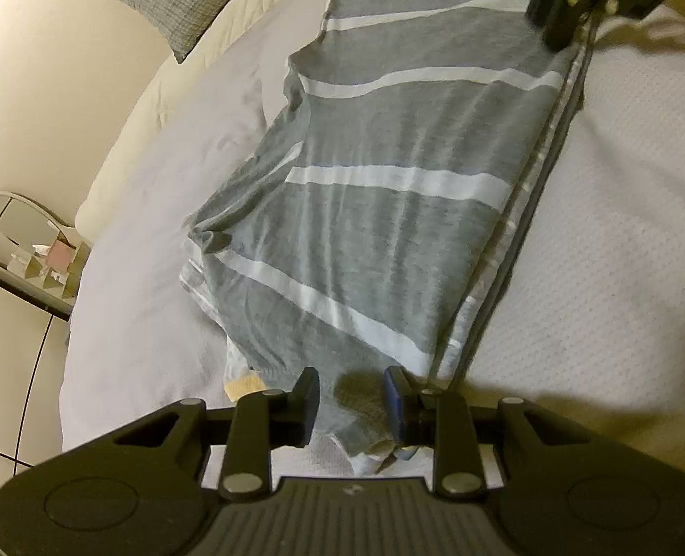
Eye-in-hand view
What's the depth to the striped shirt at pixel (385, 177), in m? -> Close to 0.165 metres.
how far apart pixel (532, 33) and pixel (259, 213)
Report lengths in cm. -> About 19.6 centimetres, straight-line.
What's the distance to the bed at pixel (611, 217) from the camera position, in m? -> Maybe 0.107 metres.
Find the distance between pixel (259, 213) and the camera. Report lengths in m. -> It's 0.239 metres away.
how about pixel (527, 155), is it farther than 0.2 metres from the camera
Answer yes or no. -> no
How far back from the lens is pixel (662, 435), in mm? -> 68 millimetres from the camera.
